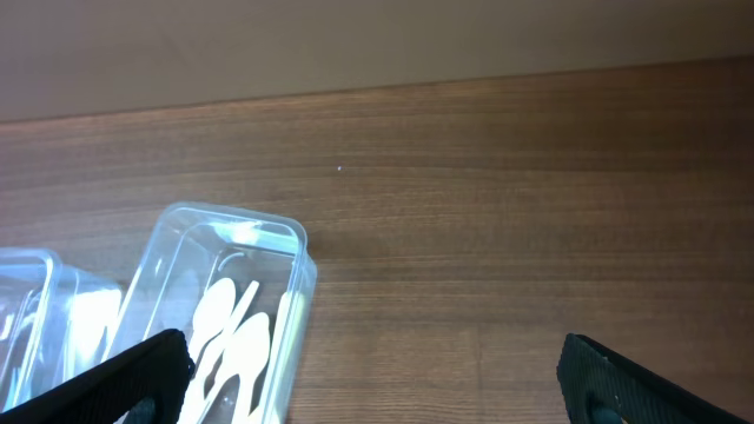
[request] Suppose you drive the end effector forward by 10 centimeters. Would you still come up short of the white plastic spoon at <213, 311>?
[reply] yep
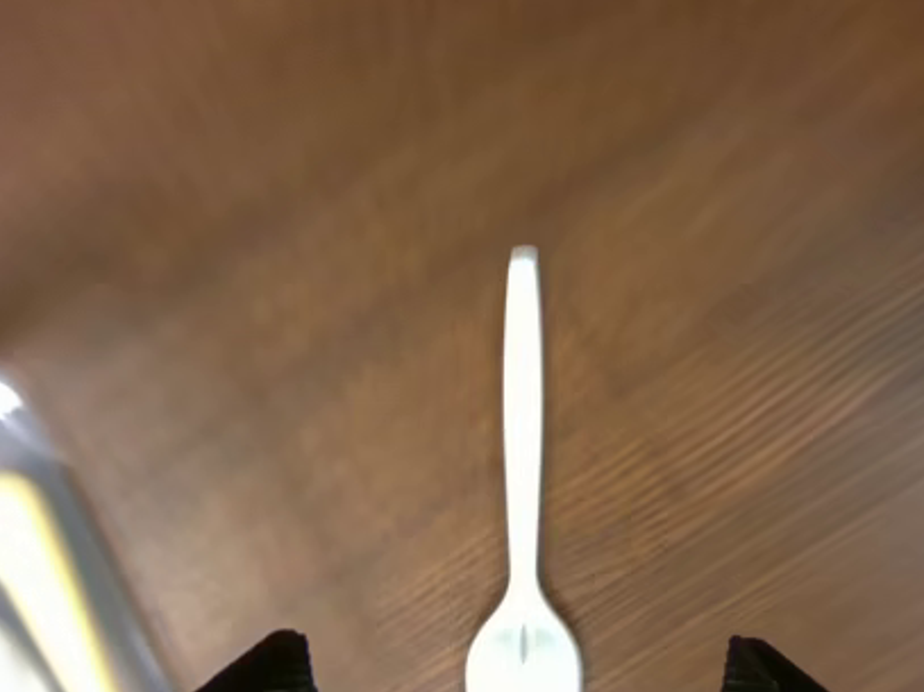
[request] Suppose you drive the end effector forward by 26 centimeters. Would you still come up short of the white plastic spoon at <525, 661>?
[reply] nope
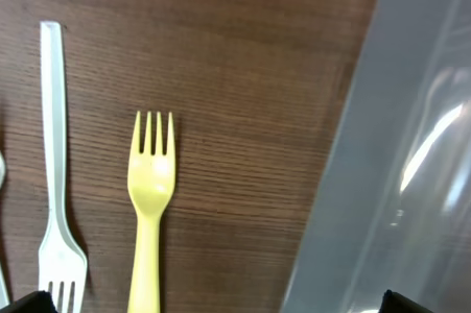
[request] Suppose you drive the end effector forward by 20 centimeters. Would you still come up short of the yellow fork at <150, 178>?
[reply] nope
